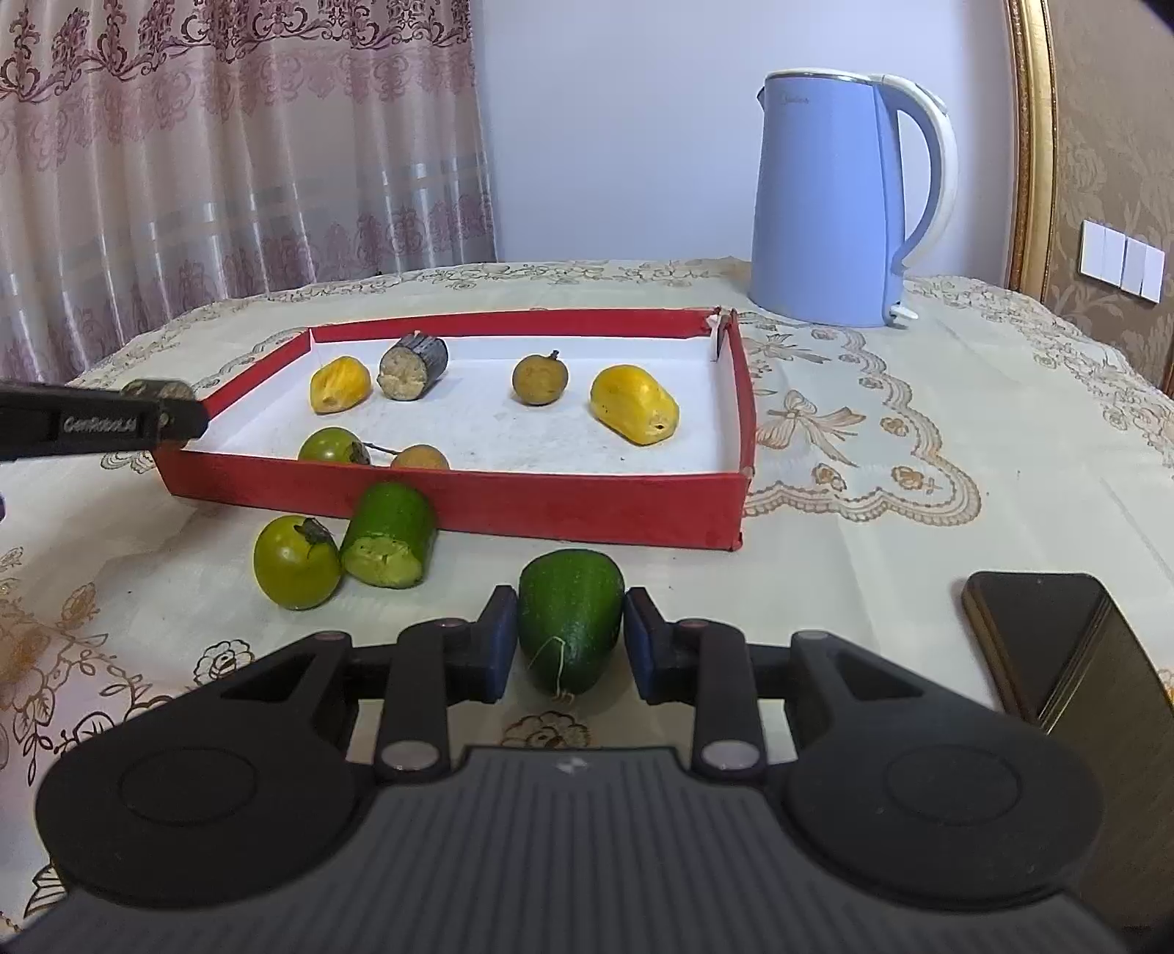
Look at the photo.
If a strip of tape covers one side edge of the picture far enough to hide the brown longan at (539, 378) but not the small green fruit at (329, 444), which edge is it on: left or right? Right.
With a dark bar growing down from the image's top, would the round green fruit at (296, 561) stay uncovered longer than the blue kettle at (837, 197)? Yes.
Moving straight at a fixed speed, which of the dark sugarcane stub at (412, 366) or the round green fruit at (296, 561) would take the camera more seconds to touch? The dark sugarcane stub.
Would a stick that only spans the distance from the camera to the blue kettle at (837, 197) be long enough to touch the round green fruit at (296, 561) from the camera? Yes.
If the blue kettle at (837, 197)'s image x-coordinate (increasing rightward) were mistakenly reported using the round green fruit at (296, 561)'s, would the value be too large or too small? Too small.
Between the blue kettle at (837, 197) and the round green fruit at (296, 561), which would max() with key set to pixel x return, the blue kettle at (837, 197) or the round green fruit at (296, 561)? The blue kettle.
